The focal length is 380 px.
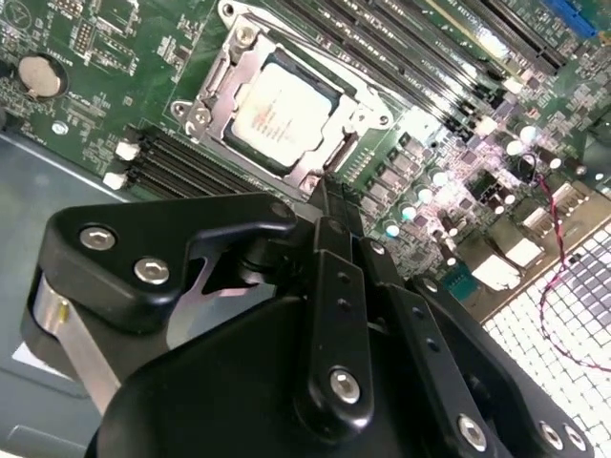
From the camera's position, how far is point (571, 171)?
0.208 m

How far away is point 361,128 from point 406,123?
0.025 m

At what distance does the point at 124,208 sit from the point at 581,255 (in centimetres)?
21.3

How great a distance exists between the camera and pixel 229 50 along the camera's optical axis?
182 mm

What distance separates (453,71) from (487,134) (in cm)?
3.5

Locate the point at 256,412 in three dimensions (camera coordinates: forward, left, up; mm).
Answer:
(59, 7, -29)

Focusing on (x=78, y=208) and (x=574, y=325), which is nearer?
(x=78, y=208)

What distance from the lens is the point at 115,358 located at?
66mm

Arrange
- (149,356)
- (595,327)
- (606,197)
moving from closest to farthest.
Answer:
(149,356), (595,327), (606,197)

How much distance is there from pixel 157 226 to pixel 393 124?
0.155 meters

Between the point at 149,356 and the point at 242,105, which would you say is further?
the point at 242,105

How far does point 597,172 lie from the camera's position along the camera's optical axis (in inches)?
8.01

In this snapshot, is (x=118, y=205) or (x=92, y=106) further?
(x=92, y=106)

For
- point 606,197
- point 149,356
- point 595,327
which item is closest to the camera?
point 149,356

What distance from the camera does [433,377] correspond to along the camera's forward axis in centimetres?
7.2

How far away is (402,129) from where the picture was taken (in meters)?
0.205

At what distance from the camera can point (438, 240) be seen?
0.240 metres

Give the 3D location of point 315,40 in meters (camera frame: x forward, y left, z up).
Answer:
(0.181, -0.006, 0.090)

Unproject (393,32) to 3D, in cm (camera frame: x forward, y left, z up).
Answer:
(17.9, -4.3, 9.2)

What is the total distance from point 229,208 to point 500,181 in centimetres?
17.7

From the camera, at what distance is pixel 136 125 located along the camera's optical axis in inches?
8.14

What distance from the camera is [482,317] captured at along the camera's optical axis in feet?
0.747

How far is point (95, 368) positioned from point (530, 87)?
22.0 cm
